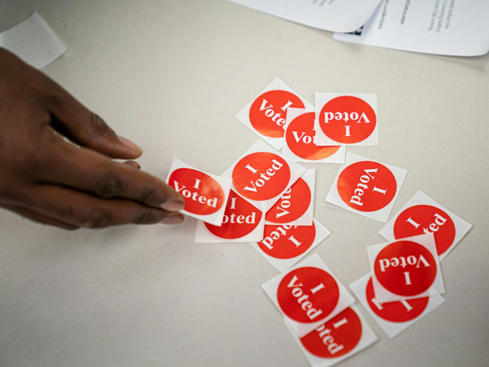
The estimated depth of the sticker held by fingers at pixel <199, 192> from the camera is 0.332m.
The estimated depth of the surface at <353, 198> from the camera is 0.334m.
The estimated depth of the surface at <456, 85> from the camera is 0.366m.
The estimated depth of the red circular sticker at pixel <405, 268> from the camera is 0.315m.
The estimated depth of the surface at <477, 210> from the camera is 0.329m.
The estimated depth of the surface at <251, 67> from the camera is 0.383m.
